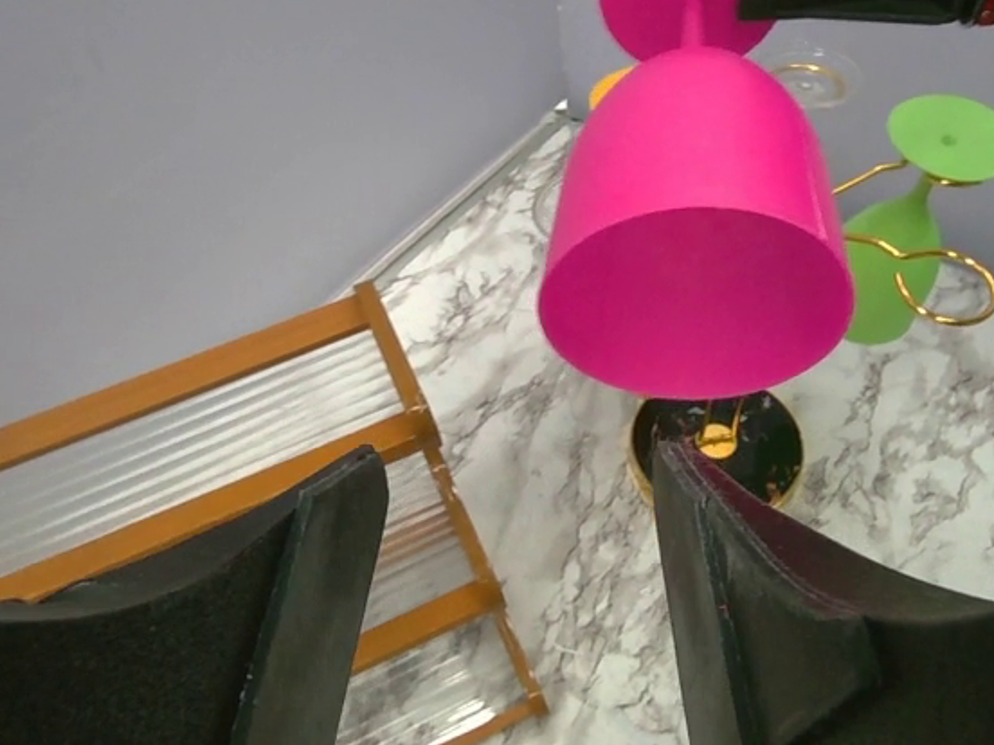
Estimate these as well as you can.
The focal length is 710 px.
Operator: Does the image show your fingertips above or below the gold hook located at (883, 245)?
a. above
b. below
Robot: b
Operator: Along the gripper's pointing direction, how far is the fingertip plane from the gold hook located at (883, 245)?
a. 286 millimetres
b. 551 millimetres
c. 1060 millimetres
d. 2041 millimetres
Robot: a
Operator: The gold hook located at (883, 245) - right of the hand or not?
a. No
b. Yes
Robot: b
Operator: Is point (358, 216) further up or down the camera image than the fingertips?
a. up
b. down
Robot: a
